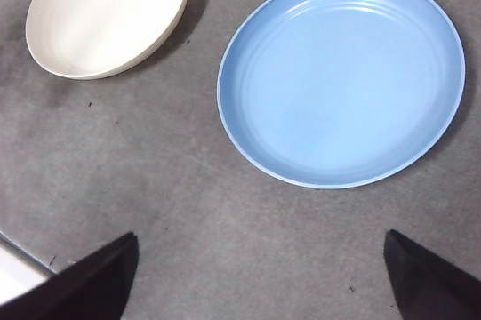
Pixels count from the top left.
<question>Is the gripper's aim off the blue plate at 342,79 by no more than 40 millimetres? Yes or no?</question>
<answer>No.</answer>
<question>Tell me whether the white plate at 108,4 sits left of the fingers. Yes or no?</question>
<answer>Yes.</answer>
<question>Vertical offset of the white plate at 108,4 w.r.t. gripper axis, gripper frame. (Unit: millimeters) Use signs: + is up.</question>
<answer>+59</answer>
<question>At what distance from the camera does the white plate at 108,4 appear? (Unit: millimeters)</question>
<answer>460</answer>
